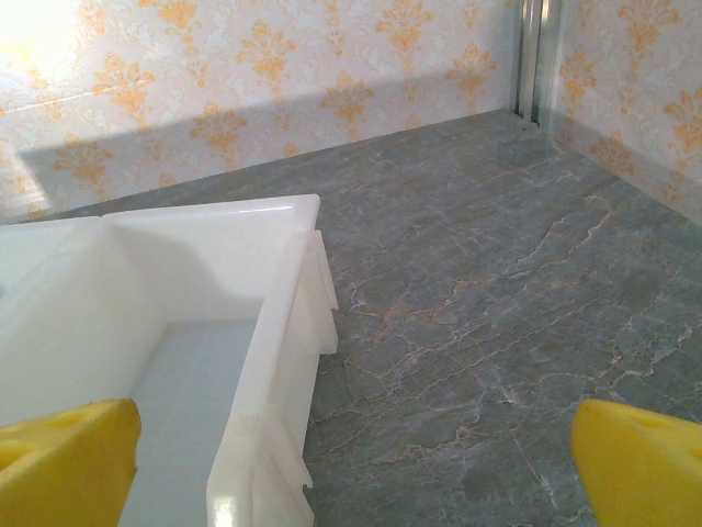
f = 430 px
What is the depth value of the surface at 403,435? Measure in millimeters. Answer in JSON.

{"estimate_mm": 190}

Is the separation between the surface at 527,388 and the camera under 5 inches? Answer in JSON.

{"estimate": false}

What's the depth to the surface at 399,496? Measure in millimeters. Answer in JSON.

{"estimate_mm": 169}

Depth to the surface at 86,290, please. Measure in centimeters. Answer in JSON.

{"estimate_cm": 20.7}

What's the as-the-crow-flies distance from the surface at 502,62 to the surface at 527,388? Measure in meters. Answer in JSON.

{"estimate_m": 0.408}

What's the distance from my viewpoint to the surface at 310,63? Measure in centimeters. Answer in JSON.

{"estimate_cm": 44.0}

